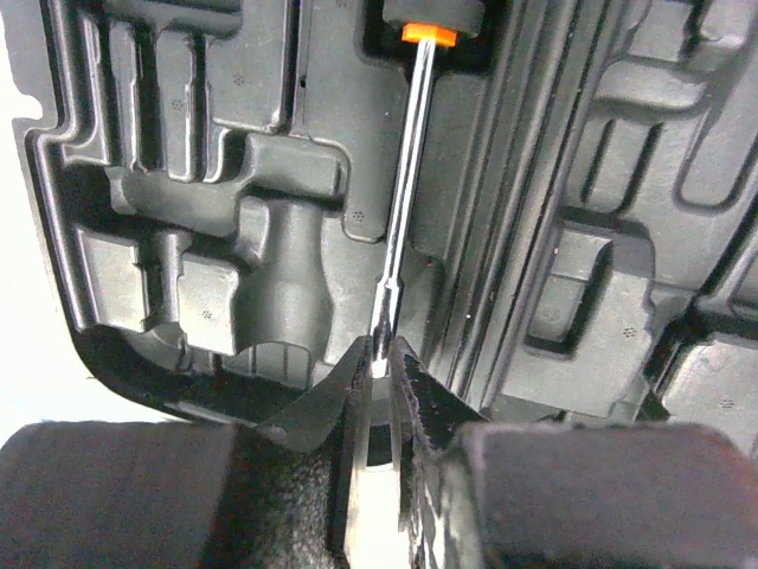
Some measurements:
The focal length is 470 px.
Is the screwdriver at <430, 36> inside 0.057 m of the manipulator's finger tips?
(1) No
(2) Yes
1
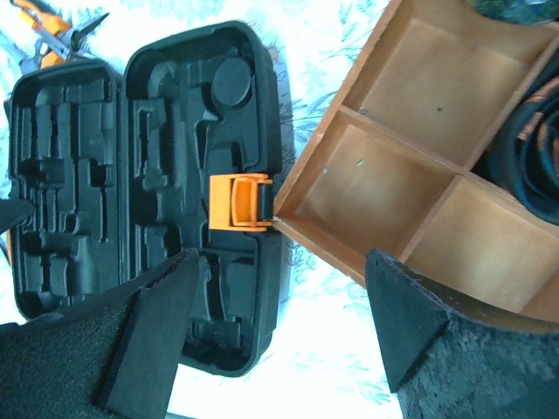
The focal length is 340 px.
Is the case at <115, 154> inside 0.1 m of the manipulator's finger tips?
(1) No
(2) Yes
1
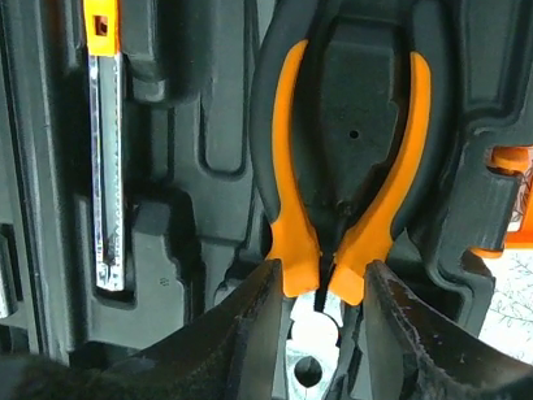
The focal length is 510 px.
Is the pliers at <312, 344> inside 0.06 m of the manipulator's finger tips?
(1) Yes
(2) No
1
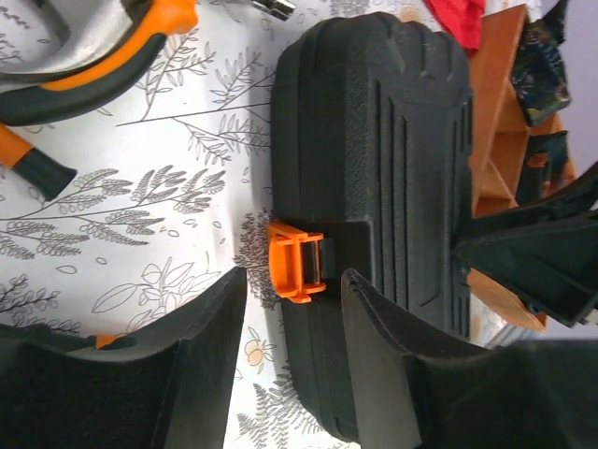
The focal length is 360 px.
Is the orange grip at <15, 147> inside 0.06 m of the manipulator's finger tips?
(1) No
(2) Yes
1
